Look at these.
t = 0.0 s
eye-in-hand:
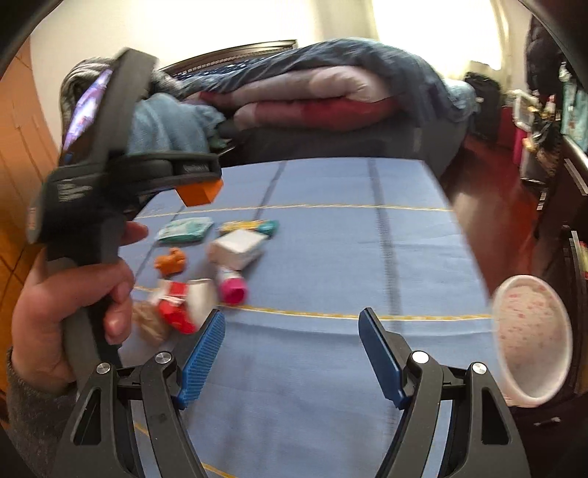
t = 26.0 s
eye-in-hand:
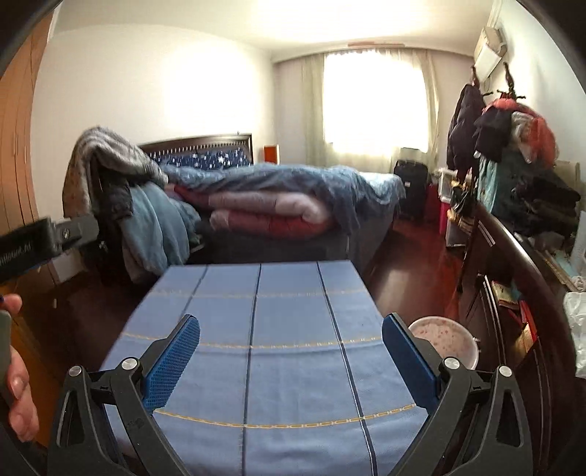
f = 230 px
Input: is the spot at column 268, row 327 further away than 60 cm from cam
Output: No
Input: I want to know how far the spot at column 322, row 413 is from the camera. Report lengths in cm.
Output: 25.5 cm
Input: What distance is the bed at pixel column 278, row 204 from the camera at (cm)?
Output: 76.4 cm
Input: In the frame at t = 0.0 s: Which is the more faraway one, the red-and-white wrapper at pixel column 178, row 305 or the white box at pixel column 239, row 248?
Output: The white box
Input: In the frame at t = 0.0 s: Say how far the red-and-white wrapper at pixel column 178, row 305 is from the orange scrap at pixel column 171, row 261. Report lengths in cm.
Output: 9.8 cm
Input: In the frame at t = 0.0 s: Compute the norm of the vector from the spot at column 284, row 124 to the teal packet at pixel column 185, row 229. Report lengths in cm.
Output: 44.5 cm
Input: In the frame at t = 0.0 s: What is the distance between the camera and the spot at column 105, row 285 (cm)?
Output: 9.3 cm
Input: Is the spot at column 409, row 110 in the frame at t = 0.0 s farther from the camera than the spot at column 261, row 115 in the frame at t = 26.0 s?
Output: No
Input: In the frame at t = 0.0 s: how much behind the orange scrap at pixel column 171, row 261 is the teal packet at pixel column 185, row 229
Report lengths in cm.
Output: 4.5 cm
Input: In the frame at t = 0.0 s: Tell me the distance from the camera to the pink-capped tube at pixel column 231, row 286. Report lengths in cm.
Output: 20.1 cm
